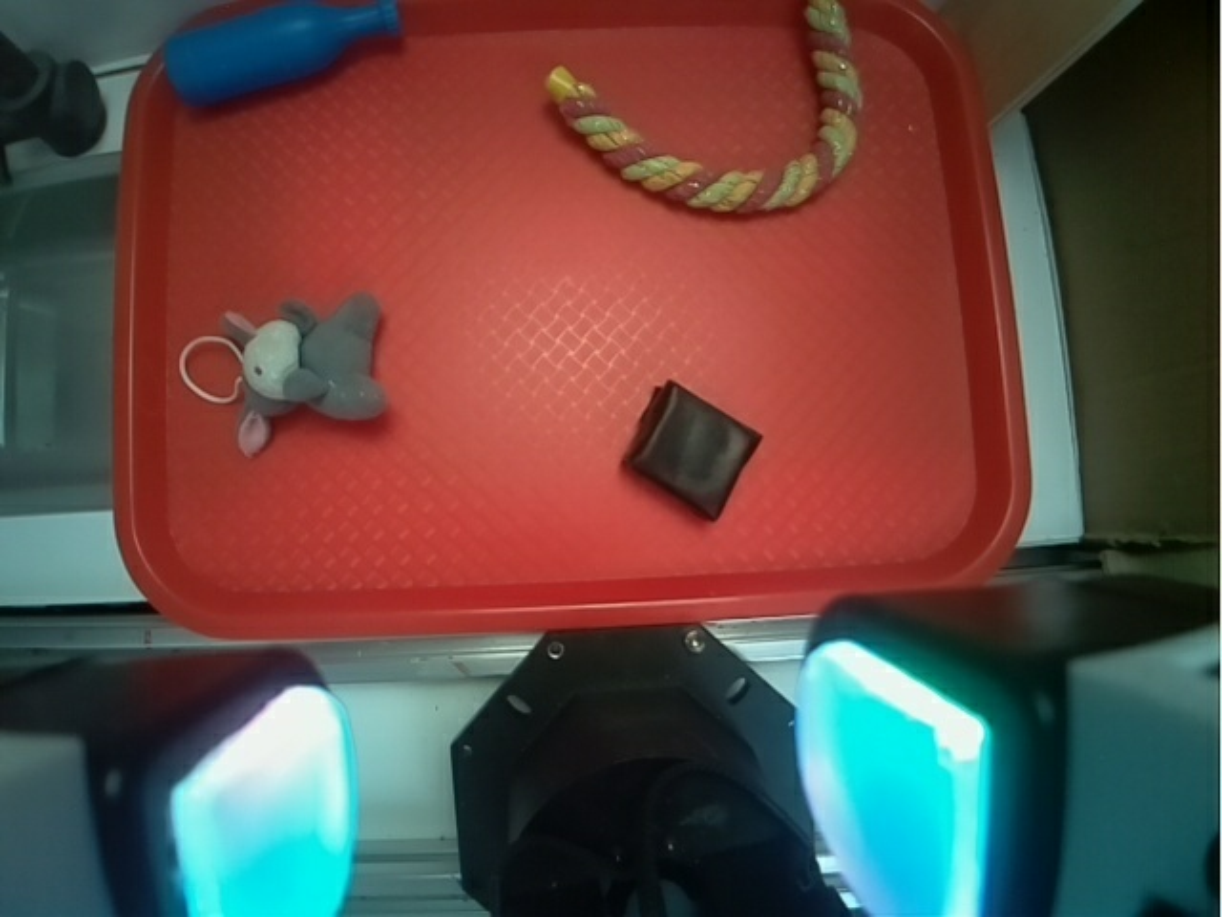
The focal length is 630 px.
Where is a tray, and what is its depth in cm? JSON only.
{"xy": [571, 574], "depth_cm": 27.5}
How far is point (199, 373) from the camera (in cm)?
27.6
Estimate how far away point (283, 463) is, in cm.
27.4
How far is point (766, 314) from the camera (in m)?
0.284
